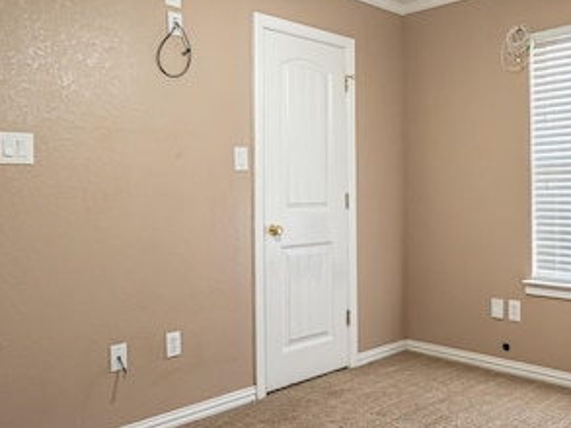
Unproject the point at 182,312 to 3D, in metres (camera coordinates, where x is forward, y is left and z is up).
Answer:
(3.22, 0.50, -0.50)

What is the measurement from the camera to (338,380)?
3692 millimetres

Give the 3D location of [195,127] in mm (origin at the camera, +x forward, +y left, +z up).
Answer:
(3232, 443, 461)

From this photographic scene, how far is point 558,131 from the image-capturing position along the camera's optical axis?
10.6 ft

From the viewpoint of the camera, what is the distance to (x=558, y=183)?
327 cm

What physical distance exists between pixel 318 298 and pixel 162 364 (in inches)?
41.2

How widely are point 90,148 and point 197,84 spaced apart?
646 millimetres

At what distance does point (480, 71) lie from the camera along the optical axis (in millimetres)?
3680

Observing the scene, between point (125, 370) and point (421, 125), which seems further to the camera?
point (421, 125)

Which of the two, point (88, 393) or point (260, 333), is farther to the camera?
point (260, 333)

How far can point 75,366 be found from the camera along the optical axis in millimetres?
2906

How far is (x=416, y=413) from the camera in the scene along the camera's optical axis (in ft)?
10.0

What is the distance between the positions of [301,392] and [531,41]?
2.55 m

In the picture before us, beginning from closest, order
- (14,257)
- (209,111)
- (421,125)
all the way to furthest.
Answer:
(14,257) < (209,111) < (421,125)

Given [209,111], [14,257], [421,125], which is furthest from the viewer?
[421,125]

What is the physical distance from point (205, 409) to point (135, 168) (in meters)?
1.31

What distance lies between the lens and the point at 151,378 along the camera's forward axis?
123 inches

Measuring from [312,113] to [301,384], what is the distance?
168 centimetres

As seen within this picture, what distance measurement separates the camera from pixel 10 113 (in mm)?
2718

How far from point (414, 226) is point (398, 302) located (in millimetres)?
575

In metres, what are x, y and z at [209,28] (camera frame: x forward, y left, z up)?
(3.25, 0.38, 1.00)

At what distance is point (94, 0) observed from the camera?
291 centimetres

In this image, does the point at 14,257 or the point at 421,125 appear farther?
the point at 421,125
